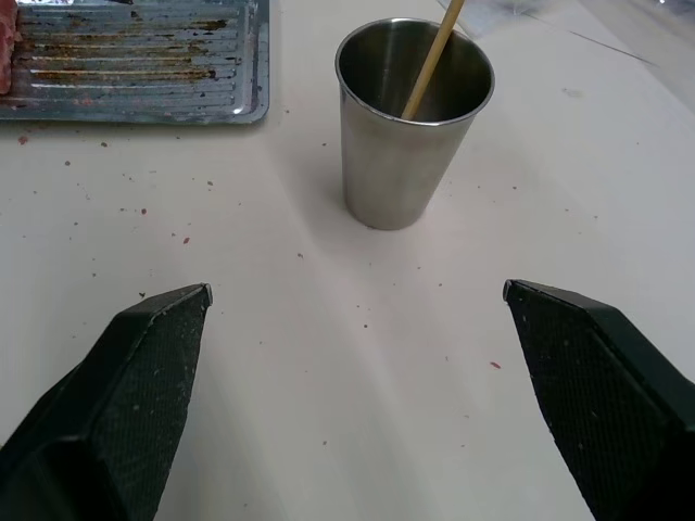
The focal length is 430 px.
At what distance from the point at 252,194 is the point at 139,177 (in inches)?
2.56

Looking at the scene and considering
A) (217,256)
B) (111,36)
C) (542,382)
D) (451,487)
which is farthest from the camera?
(111,36)

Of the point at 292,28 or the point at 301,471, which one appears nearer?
the point at 301,471

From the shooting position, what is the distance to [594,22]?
33.2 cm

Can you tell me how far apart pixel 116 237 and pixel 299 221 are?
0.096m

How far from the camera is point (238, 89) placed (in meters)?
0.269

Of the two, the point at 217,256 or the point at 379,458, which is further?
the point at 217,256

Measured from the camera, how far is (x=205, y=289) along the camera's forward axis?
0.102 meters

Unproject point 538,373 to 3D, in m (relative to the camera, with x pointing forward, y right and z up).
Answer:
(0.090, 0.042, -0.024)

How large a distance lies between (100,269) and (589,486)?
21.9 centimetres

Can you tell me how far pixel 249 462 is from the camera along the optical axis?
17.2 cm

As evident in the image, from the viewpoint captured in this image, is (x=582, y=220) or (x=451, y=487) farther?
(x=582, y=220)

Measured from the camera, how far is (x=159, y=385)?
0.242 feet

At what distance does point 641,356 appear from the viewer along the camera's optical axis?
0.064 m

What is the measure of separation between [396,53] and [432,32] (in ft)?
0.060

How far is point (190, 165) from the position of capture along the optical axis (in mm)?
246

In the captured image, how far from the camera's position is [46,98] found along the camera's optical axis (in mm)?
259

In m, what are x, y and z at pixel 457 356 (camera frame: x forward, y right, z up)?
(0.197, 0.054, -0.045)

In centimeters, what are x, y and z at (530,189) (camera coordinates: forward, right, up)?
(24.9, 11.1, 4.1)

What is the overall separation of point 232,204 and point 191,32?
0.146 m

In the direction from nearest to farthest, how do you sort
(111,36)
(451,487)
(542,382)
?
(542,382)
(451,487)
(111,36)

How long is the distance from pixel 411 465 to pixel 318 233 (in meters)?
0.120

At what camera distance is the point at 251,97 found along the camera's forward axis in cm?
26.6
